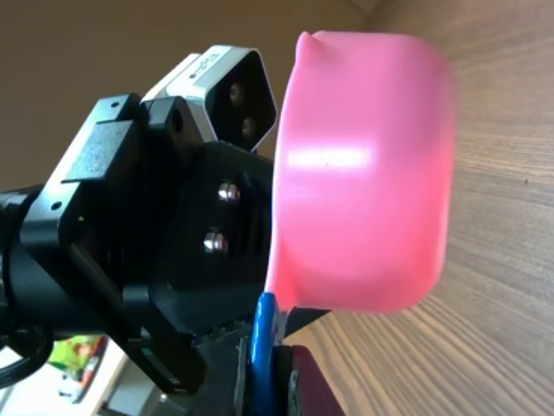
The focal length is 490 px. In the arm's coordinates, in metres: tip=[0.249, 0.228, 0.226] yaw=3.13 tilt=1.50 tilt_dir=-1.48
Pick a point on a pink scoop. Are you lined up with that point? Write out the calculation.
Pink scoop: at (368, 119)
Where the gripper would land if lowered vertically: right of the image
Offset right in the image ≈ 0.045 m (as if seen from straight overhead; perspective puts the point's pixel left of the landing spot)
Offset up in the image ≈ 0.032 m
Image right, in the arm's axes = (cos(yaw), sin(yaw)) = (cos(3.13), sin(3.13)) = (-1.000, 0.012)
Image up, in the arm's axes = (-sin(yaw), cos(yaw)) = (-0.012, -1.000)
Move = offset right * image right + offset up * image up = 0.045 * (-1.000, 0.012) + 0.032 * (-0.012, -1.000) = (-0.045, -0.031) m
Goal = tip + move = (0.249, 0.228) + (-0.045, -0.031) = (0.204, 0.197) m
Length of the move = sqrt((-0.045)^2 + (-0.031)^2) = 0.055 m
Lined up (within 0.02 m)? 0.055 >= 0.02, so no
